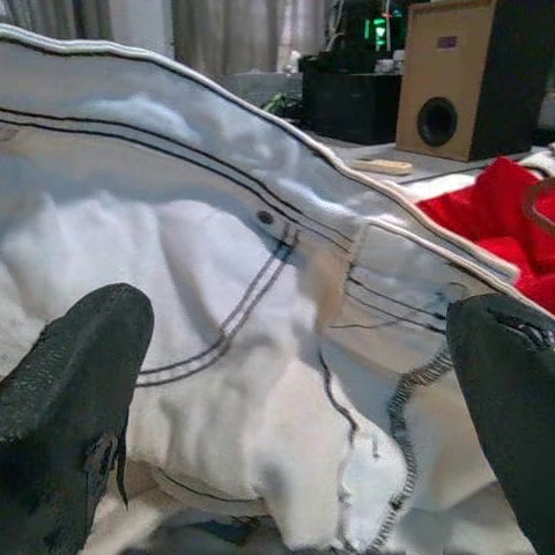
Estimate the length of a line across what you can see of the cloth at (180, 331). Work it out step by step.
True span ≈ 19.8 cm
Edge pixels: (153, 529), (214, 85)
Span in pixels = √((214 − 153)² + (529 − 85)²) = 448 px
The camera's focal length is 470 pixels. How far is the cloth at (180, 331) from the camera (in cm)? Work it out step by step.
Depth = focal length × true span / span in pixels = 470 × 19.8 / 448 = 20.8 cm
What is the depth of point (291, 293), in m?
0.229
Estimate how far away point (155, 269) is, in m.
0.218
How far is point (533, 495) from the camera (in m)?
0.072
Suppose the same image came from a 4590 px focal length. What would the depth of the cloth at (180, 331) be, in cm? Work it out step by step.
Depth = focal length × true span / span in pixels = 4590 × 19.8 / 448 = 202.9 cm
